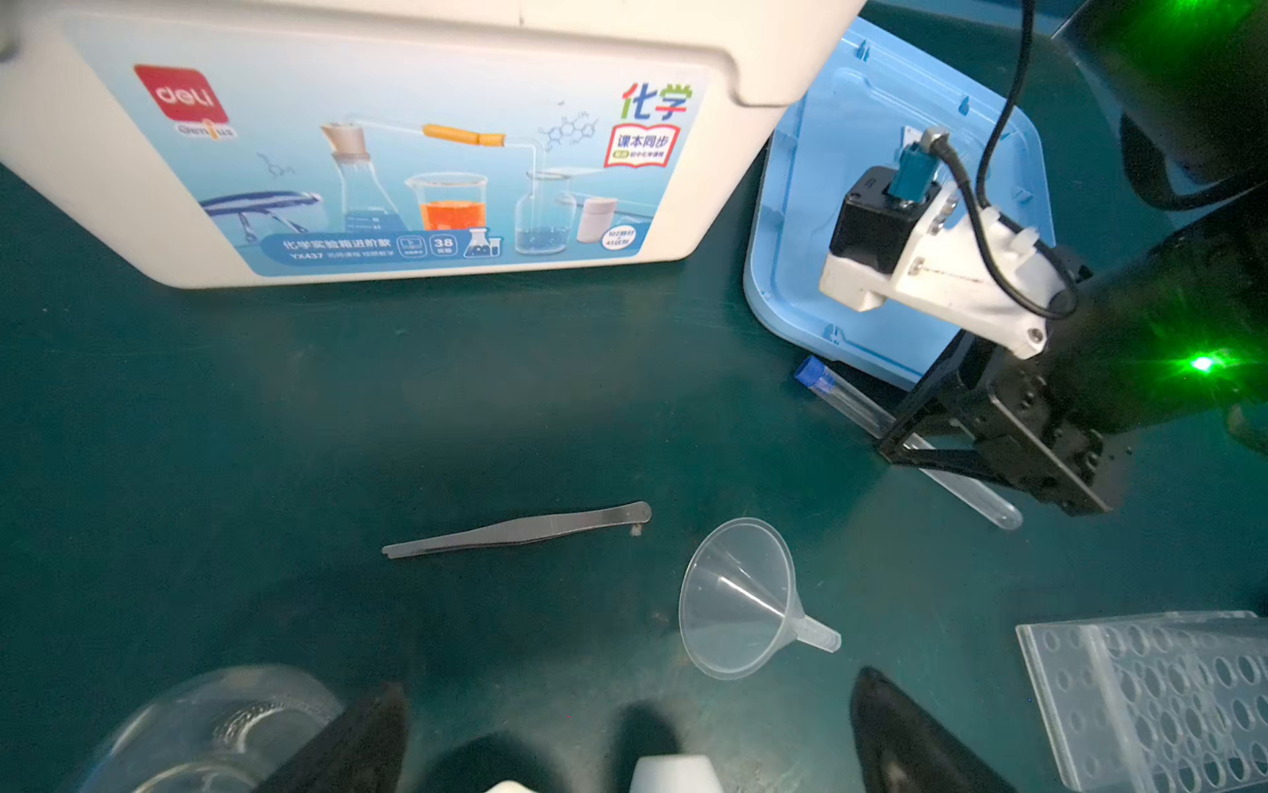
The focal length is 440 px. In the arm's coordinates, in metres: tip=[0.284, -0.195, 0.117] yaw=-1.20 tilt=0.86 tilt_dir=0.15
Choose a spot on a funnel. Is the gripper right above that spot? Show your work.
Funnel: pixel (741, 597)
Where the gripper would land: (558, 661)
Gap right in the image ≈ 0.088 m
Gap up in the image ≈ 0.024 m
Image right, in the arm's axes = (cos(yaw), sin(yaw)) = (cos(-1.20), sin(-1.20)) = (0.362, -0.932)
Image up, in the arm's axes = (-sin(yaw), cos(yaw)) = (0.932, 0.362)
Move = gap right × image right + gap up × image up = 0.088 × (0.362, -0.932) + 0.024 × (0.932, 0.362) = (0.054, -0.073) m
Goal = tip + move = (0.284, -0.195) + (0.054, -0.073) = (0.338, -0.268) m
Length of the move = √(0.054² + (-0.073)²) = 0.091 m
Lined up (within 0.02 m)? 0.091 ≥ 0.02, so no
